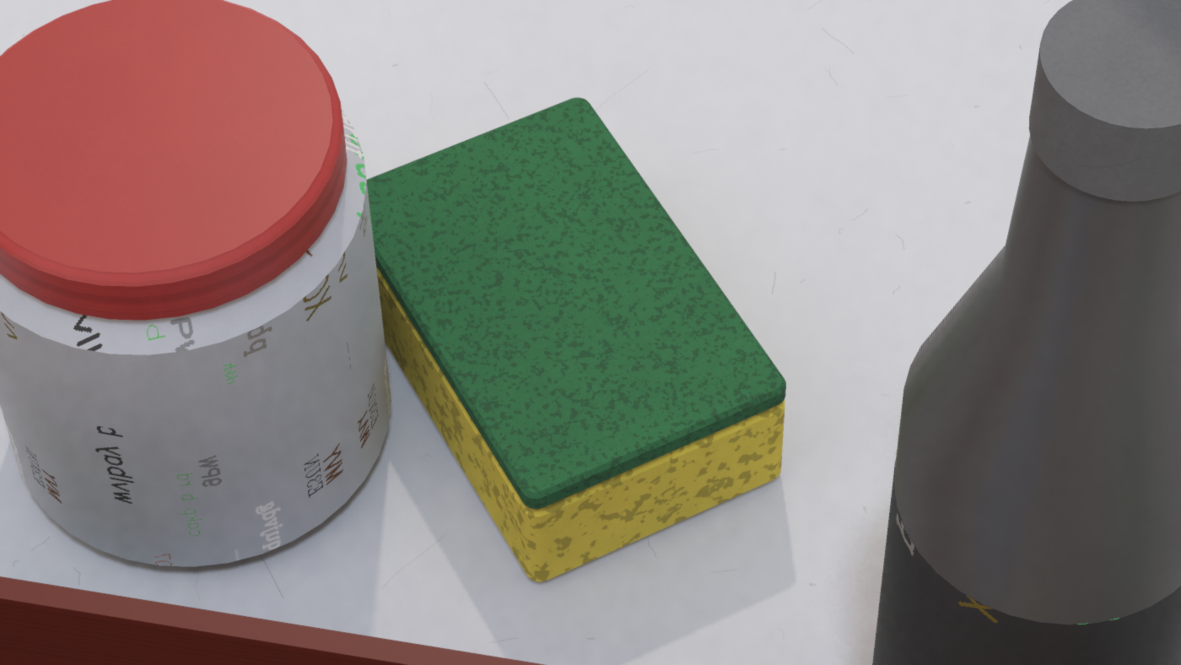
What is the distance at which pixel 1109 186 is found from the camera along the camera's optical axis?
465 mm

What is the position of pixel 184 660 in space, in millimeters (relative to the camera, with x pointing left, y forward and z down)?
(81, 595, 65)

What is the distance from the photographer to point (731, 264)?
2.415ft

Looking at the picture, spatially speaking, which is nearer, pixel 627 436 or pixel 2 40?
pixel 627 436

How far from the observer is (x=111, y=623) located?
0.589 metres

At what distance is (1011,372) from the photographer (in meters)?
0.505

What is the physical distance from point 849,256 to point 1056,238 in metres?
0.257

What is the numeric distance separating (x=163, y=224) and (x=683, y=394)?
127mm

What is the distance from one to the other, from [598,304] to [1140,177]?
0.237m

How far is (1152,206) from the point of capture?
1.540ft

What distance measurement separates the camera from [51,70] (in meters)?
0.637

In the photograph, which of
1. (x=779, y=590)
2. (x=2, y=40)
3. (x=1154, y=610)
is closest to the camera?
(x=1154, y=610)

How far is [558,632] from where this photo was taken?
67.2cm

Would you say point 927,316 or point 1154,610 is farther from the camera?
point 927,316

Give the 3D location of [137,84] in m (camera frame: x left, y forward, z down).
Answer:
(0.096, 0.634, -0.052)

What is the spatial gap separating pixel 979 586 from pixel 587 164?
20.6 cm

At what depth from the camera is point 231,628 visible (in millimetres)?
585
